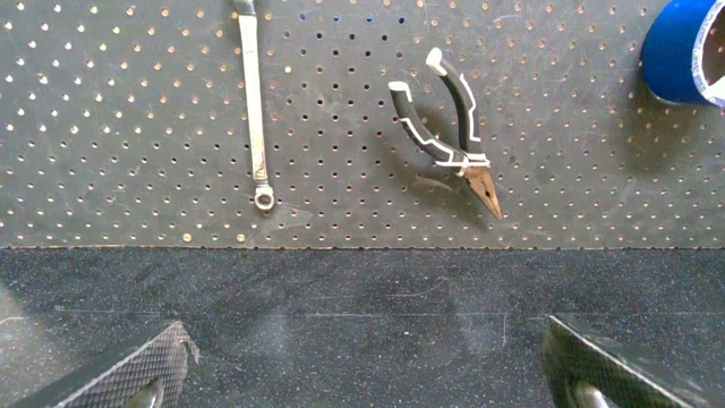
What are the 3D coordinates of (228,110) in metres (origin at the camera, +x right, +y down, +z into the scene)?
(-0.107, -0.080, 0.310)

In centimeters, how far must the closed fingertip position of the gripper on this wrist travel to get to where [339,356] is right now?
18.3

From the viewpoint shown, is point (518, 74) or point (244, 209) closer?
point (518, 74)

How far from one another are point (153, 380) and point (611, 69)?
1.239 ft

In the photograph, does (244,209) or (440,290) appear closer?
(440,290)

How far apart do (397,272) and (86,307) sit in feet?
0.86

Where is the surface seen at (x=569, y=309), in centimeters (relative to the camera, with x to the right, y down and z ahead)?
(18.3, 8.9, 31.1)

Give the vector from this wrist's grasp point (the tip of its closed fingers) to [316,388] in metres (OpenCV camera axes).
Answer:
(-0.025, 0.085, 0.146)

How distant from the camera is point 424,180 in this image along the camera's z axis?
0.34m

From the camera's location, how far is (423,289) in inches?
12.83

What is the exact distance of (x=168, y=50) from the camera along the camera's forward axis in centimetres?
28.8

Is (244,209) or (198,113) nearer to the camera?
(198,113)

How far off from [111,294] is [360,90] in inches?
10.69

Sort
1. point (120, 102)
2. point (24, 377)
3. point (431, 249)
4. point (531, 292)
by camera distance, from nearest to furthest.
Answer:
point (24, 377) → point (120, 102) → point (531, 292) → point (431, 249)

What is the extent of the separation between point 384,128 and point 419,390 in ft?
0.68

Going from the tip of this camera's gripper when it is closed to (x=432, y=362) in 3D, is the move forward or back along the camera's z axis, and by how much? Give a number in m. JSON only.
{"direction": "forward", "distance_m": 0.165}

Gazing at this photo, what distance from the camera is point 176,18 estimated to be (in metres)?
0.28

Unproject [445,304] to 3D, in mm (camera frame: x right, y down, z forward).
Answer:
(77, 84, 311)

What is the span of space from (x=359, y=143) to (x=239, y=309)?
17.3 cm

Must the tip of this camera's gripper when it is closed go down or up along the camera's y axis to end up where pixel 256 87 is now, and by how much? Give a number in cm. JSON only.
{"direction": "up", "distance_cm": 13.1}

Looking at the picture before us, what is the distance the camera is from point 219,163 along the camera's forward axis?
0.33 meters

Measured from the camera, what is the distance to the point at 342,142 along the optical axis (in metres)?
0.33

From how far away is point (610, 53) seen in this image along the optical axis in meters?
0.30

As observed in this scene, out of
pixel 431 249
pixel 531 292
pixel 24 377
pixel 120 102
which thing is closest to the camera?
pixel 24 377

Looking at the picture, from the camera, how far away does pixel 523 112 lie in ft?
1.05

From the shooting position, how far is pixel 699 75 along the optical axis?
0.27 m

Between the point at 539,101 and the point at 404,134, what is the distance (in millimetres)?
119
